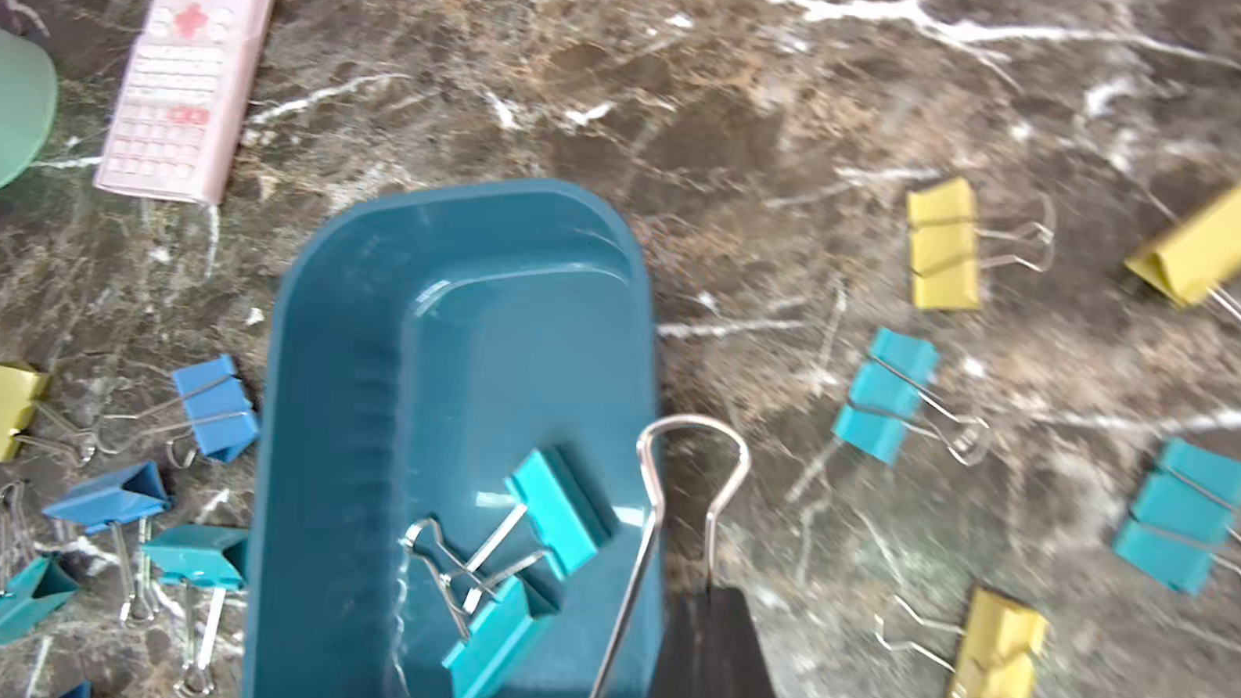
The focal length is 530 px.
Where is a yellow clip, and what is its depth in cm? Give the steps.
Position in the image: (1198, 254)
Edge pixels: (1192, 214), (1233, 276)
Span in pixels = sqrt((1233 - 1192)**2 + (276 - 214)**2) = 74 px
Actual span ~ 3.0 cm
Depth = focal length * actual span / span in pixels = 530 * 3.0 / 74 = 21.5 cm
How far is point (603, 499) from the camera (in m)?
0.251
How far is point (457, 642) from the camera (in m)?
0.248
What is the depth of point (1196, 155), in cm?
23.4
